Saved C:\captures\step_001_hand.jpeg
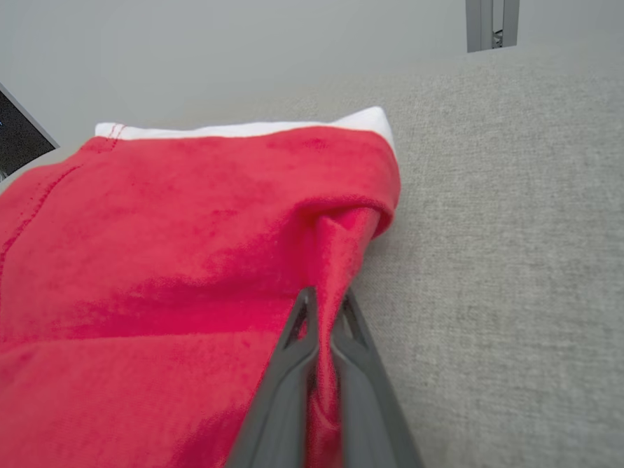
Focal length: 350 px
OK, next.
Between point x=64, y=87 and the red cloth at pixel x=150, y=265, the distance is 87.0 cm.
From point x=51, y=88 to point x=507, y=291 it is 97.6 cm.
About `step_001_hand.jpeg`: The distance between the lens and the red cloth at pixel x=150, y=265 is 10.9 cm.
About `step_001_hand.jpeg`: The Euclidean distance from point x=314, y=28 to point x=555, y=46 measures 40.0 cm.
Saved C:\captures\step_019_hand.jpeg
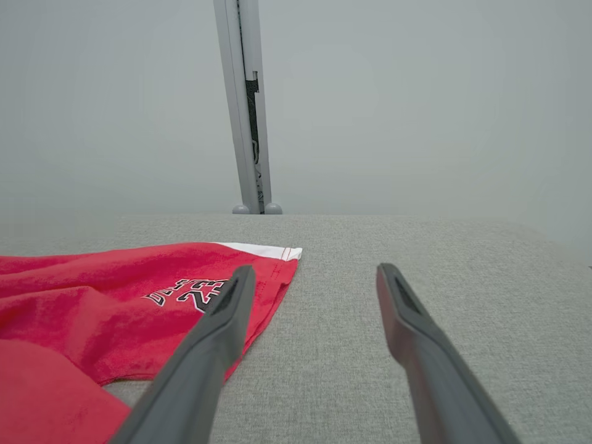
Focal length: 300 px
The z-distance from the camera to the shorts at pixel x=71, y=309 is 21.2 cm.
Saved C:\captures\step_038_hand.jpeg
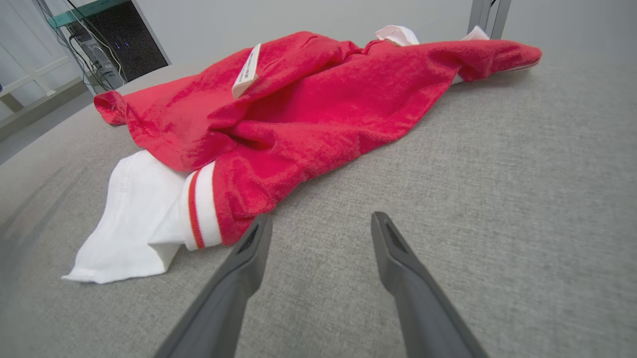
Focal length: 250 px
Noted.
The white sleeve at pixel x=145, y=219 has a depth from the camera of 15.9 cm.
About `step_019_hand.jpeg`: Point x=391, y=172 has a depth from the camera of 64.8 cm.
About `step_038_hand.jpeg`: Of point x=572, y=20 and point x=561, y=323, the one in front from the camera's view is point x=561, y=323.
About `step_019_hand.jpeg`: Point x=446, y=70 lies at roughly 54.8 cm from the camera.
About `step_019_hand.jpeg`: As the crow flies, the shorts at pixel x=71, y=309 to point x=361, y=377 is 20.3 cm.
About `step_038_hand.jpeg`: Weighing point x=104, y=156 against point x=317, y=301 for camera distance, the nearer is point x=317, y=301.
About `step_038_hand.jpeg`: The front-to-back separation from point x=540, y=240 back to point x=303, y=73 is 5.9 cm.
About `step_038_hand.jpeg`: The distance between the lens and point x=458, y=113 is 16.9 cm.
